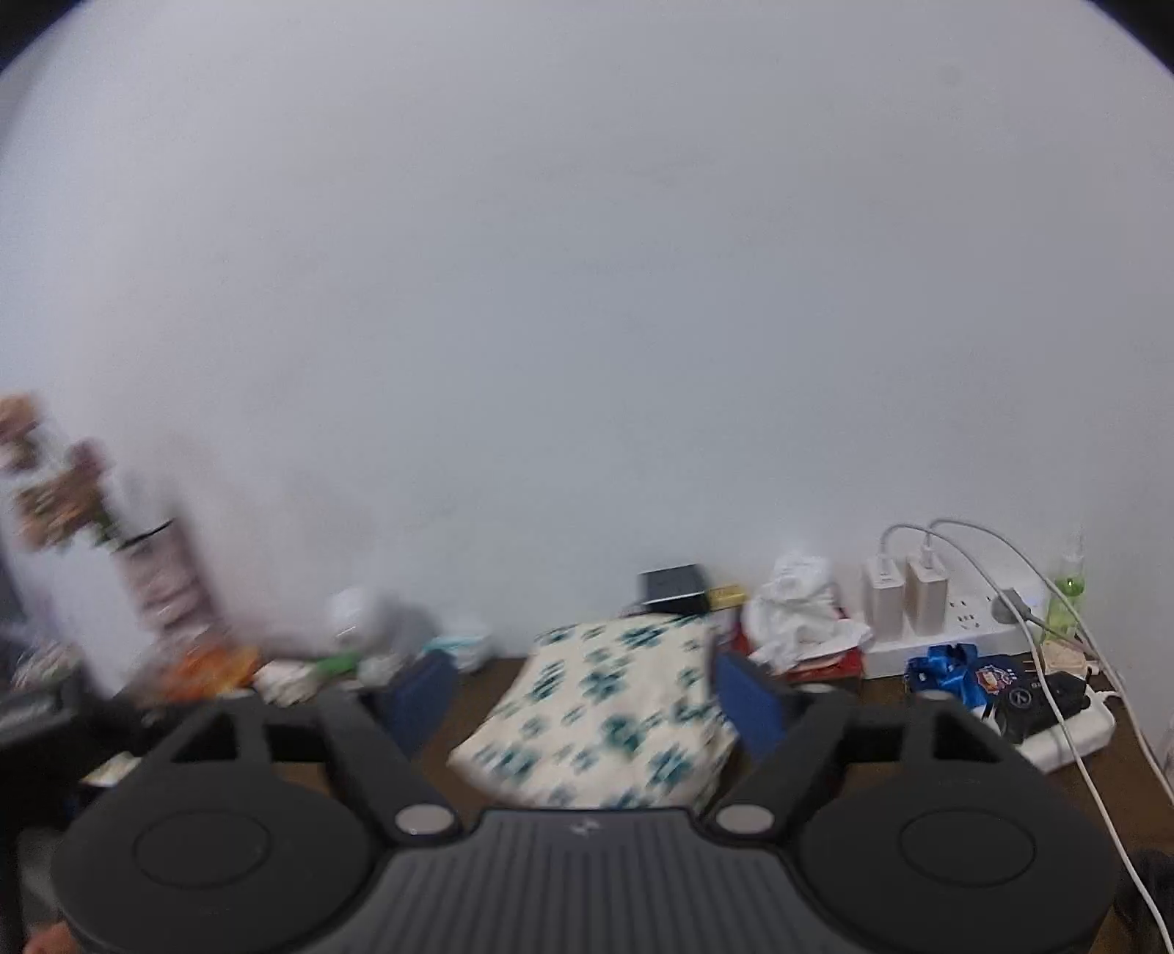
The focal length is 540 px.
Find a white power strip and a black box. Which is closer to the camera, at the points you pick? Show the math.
White power strip: at (954, 624), depth ≈ 38.3 cm
Black box: at (672, 588), depth ≈ 46.0 cm
Comparison: 38.3 < 46.0
Closer to the camera: white power strip
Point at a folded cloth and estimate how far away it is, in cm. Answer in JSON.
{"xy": [610, 712], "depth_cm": 35.1}
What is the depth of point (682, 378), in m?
0.431
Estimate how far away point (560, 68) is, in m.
0.338
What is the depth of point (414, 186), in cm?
41.7
